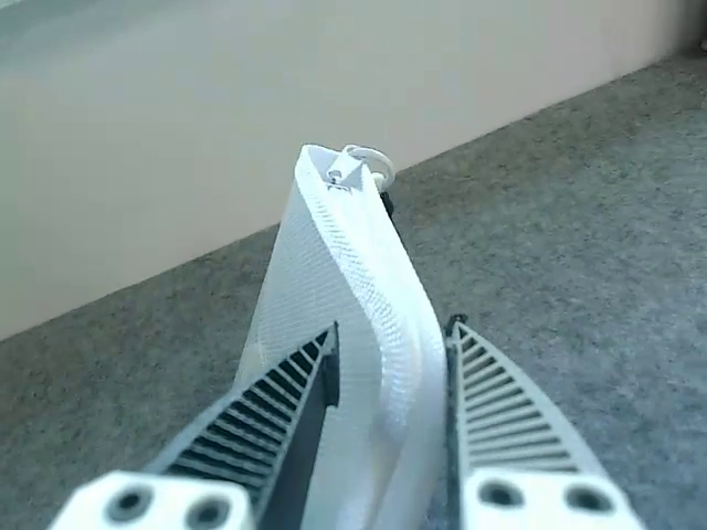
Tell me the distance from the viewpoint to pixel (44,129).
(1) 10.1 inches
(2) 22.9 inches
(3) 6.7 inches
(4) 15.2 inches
4
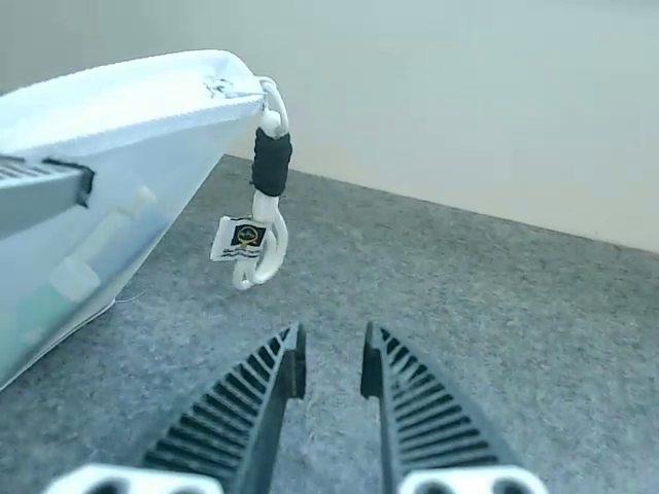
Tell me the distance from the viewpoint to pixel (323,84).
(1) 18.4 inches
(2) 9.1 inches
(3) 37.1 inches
1
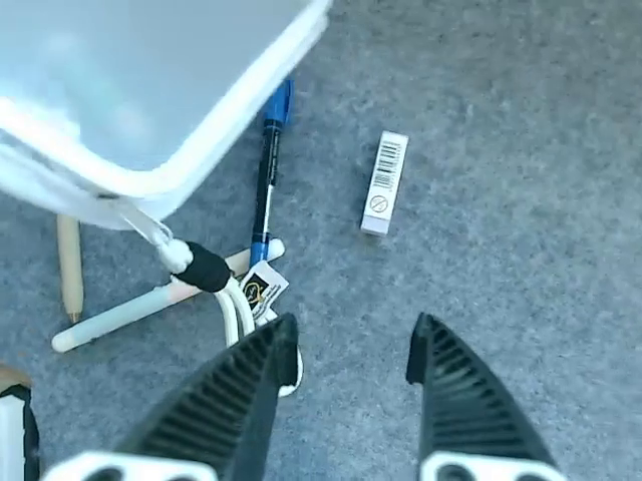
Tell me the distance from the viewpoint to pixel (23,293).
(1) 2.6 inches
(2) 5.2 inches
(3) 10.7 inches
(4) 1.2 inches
3
